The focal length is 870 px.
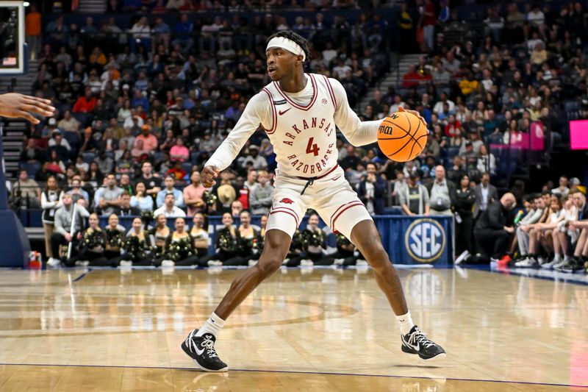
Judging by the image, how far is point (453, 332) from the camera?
7.86 meters

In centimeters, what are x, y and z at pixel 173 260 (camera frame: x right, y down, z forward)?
(-240, 129, 1738)

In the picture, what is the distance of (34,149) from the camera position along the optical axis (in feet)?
72.9

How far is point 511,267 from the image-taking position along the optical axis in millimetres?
17016

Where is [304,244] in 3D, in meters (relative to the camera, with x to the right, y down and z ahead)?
(0.22, 0.98, 17.64)

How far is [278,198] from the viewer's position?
262 inches

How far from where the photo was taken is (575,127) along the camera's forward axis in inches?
807

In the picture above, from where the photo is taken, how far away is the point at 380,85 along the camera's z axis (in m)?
26.3

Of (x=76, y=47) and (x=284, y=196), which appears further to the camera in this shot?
(x=76, y=47)

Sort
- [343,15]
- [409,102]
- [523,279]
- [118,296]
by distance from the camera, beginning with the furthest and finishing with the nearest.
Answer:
[343,15] > [409,102] > [523,279] > [118,296]

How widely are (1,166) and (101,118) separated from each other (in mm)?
8155

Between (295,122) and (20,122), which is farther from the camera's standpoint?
(20,122)

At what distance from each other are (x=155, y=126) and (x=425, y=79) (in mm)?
7888

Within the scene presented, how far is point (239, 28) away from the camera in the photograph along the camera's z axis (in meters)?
27.1

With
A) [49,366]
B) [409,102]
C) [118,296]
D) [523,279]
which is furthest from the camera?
[409,102]

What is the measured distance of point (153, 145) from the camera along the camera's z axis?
22141mm

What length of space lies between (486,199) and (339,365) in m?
12.9

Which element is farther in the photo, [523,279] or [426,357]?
[523,279]

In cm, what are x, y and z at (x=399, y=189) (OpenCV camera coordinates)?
(227, -14, 1877)

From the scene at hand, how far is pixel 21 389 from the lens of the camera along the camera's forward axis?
5352mm

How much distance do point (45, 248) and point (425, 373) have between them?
48.3 feet

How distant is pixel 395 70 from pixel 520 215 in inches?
396

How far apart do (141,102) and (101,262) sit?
8.20 meters
